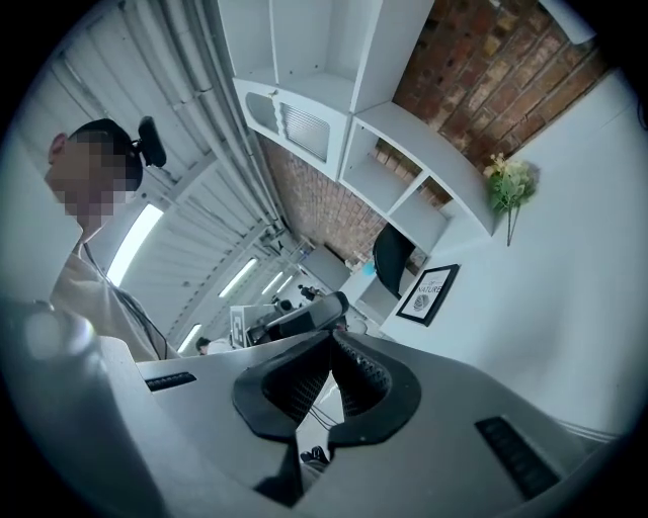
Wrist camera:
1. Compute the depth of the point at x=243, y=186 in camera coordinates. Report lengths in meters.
1.588 meters.
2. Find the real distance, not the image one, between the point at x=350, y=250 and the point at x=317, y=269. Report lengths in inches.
27.7 inches.
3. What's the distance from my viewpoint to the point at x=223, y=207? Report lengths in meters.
2.005 meters.
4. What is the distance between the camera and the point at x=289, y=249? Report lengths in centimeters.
336.5 centimeters.
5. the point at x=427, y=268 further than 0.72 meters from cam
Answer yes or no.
No.
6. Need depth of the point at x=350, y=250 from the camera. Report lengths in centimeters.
201.3 centimeters.
